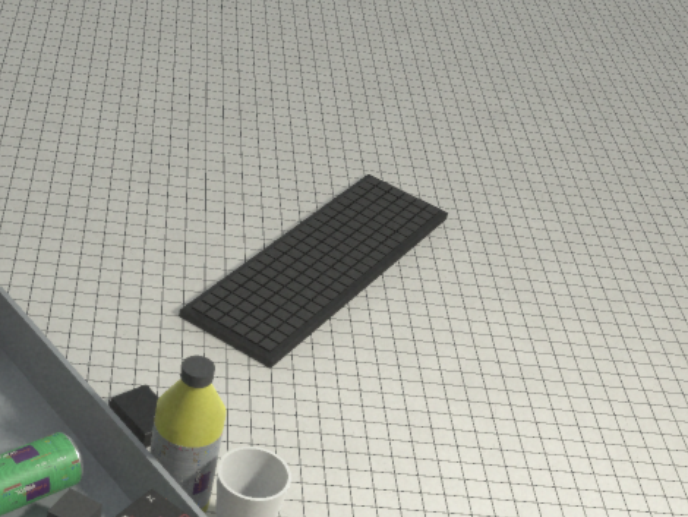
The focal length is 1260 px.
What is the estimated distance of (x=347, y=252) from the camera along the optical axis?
1.598 m

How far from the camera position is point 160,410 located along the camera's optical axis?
3.740ft

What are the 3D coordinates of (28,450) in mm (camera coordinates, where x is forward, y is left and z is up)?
(1161, 294, -179)

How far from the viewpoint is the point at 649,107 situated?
2151 millimetres

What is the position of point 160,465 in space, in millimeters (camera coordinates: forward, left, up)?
(1153, 169, -190)

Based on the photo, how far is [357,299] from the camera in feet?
5.083

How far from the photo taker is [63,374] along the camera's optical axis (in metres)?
1.245

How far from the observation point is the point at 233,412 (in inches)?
52.78

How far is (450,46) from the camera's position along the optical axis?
219.8cm

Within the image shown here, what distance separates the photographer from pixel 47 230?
1539mm

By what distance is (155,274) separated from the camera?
4.954 ft
